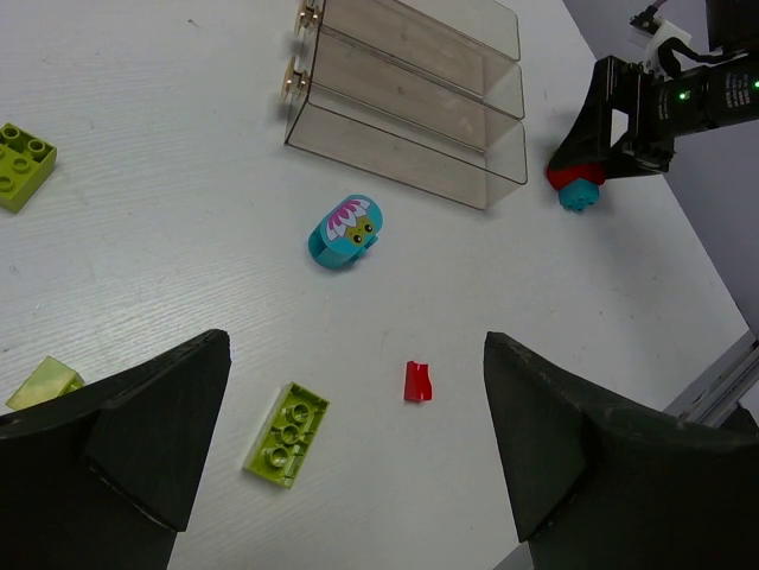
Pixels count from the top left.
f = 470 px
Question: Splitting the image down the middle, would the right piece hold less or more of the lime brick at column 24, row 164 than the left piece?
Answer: less

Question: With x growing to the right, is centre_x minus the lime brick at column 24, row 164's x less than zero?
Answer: no

